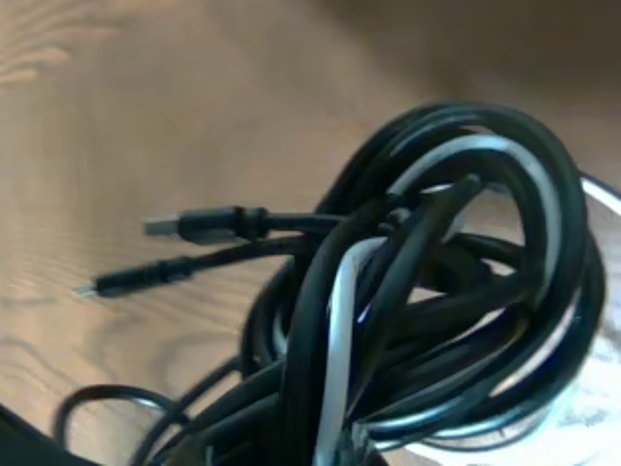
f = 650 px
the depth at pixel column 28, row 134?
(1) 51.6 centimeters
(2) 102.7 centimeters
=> 1
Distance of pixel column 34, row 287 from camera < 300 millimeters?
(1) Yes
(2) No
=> 2
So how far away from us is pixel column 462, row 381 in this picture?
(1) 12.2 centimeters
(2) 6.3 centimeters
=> 1
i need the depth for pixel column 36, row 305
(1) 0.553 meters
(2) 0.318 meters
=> 1
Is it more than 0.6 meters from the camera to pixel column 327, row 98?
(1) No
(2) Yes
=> 1
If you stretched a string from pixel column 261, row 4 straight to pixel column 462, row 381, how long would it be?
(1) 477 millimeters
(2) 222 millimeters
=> 2
